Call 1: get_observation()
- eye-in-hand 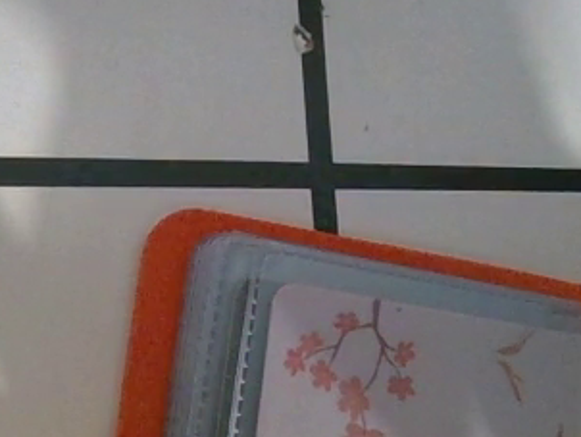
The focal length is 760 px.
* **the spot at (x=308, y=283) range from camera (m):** 0.103
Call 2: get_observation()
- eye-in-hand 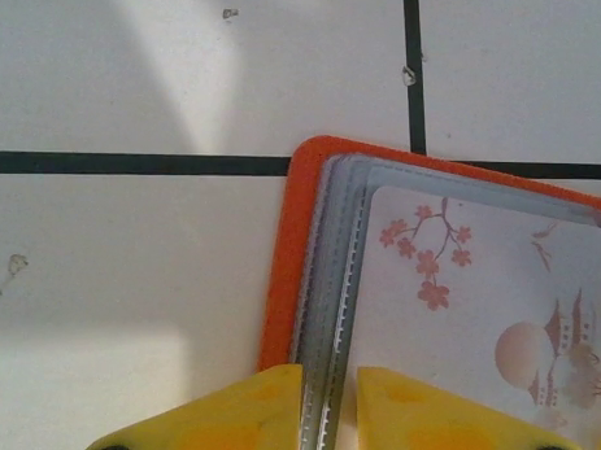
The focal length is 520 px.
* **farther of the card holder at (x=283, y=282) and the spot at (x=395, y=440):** card holder at (x=283, y=282)
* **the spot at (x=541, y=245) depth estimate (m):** 0.108
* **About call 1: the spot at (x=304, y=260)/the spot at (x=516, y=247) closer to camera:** spot at (x=304, y=260)
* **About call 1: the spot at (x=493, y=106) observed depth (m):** 0.132
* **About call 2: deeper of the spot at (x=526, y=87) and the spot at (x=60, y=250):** spot at (x=526, y=87)
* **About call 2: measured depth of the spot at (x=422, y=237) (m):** 0.102
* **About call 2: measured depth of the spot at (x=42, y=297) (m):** 0.092
